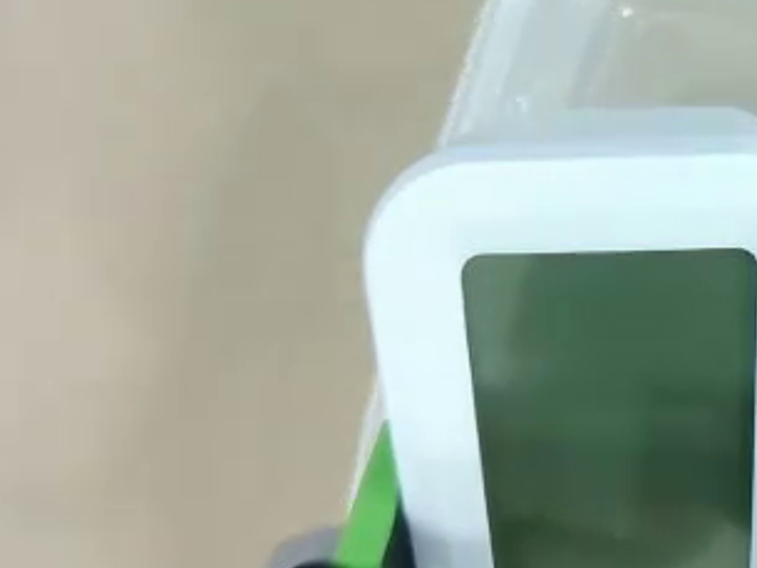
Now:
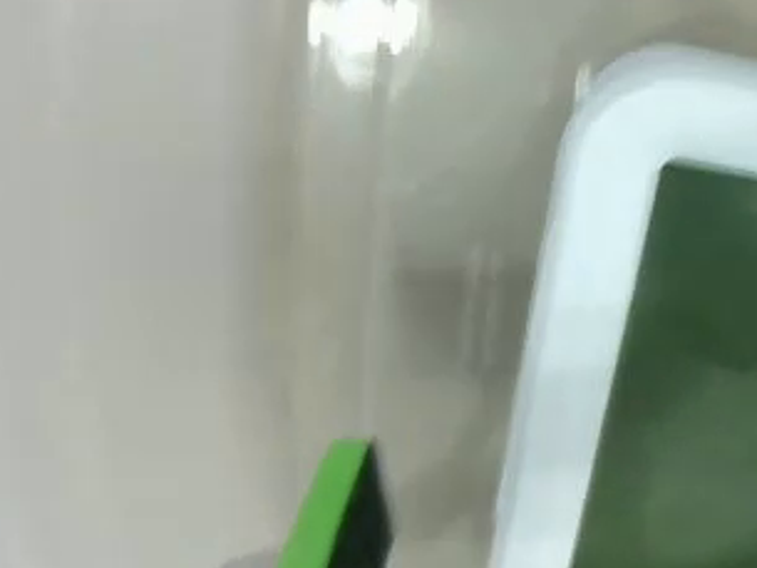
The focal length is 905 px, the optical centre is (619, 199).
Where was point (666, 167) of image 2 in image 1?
moved
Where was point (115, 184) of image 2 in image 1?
hidden
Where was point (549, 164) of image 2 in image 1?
hidden
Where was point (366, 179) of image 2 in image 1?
hidden
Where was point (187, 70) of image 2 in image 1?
hidden
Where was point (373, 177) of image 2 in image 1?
hidden
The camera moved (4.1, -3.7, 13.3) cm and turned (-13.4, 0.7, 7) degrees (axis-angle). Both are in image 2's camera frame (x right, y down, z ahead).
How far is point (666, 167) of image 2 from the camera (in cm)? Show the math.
In image 1: it moved, so can't triangulate
Depth by eye ≈ 14.3 cm
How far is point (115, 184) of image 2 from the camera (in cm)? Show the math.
In image 1: hidden, so can't triangulate
Depth by eye ≈ 19.6 cm
